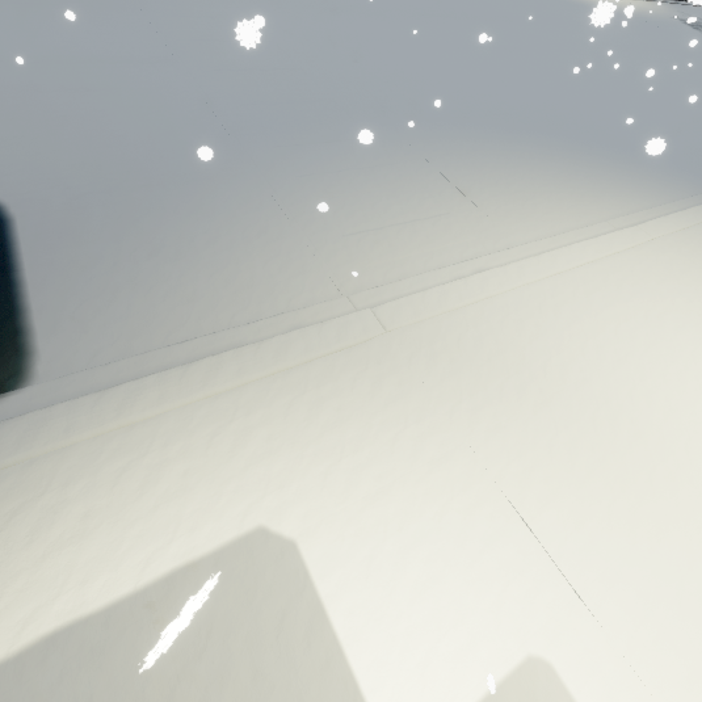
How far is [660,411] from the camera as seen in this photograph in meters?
4.35

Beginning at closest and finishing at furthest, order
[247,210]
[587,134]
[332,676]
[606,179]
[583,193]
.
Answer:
[332,676], [247,210], [583,193], [606,179], [587,134]

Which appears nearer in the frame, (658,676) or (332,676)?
(332,676)

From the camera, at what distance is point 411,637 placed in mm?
2760

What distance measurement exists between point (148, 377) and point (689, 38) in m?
27.3

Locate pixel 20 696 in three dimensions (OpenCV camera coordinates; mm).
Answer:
(-1706, 1768, 2219)

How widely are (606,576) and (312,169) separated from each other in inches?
228

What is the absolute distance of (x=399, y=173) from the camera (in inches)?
260

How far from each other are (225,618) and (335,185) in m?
5.33

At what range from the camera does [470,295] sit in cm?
473

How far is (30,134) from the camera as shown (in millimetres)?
5303

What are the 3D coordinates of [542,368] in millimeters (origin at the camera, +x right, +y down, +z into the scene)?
(1939, 160, 4358)

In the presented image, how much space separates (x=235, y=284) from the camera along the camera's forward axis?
451 cm

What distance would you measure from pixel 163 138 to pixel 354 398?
4994mm

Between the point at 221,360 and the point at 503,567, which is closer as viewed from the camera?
the point at 503,567

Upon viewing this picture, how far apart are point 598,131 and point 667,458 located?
856cm

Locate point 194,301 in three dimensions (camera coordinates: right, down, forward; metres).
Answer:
(-1.62, -0.52, 4.26)

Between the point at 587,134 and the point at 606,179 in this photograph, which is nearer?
the point at 606,179

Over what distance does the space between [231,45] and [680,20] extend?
26274 mm

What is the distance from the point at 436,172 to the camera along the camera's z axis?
22.6ft

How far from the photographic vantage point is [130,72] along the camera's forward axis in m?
6.83

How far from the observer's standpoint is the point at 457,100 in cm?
897

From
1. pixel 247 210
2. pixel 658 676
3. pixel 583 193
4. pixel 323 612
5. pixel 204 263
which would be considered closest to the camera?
pixel 323 612
